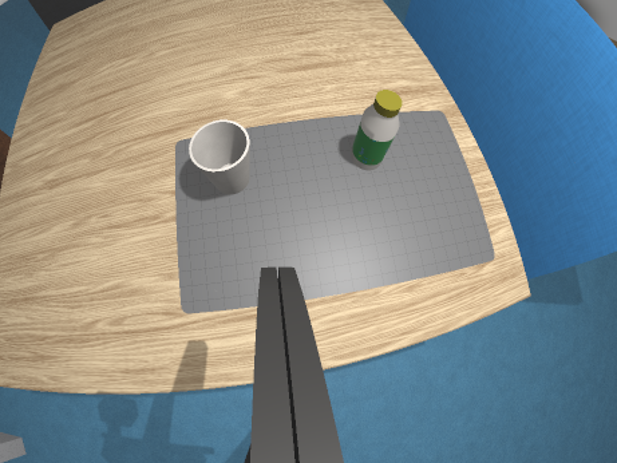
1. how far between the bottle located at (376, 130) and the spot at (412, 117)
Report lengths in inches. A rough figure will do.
6 inches
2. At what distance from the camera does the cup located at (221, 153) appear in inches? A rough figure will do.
15 inches
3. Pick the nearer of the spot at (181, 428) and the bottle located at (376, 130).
the bottle located at (376, 130)
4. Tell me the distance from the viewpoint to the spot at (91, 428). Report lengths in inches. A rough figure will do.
33 inches
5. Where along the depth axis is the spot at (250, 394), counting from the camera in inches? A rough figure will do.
38 inches
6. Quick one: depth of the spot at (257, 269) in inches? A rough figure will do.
15 inches
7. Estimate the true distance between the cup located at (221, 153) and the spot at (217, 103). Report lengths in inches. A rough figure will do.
5 inches
